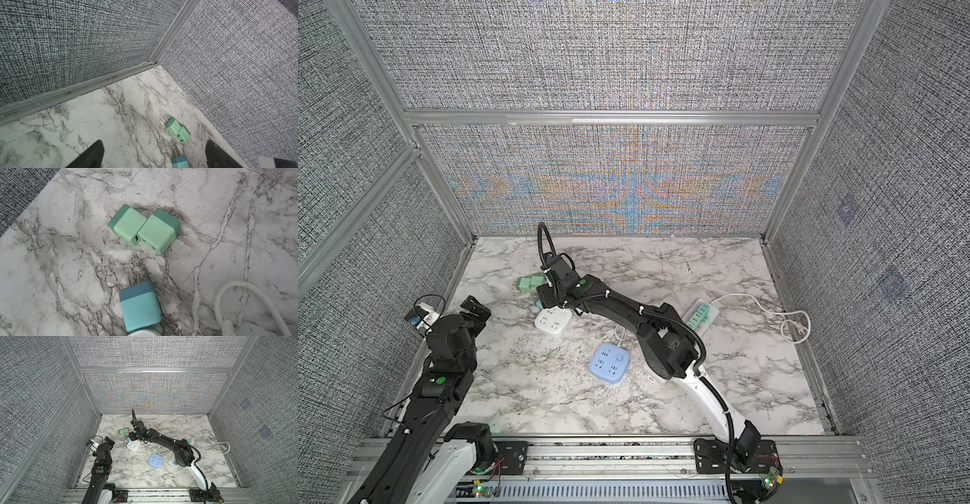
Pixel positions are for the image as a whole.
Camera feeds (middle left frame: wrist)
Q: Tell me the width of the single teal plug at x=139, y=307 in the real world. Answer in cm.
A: 4.2 cm
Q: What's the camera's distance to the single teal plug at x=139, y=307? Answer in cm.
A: 16.8 cm
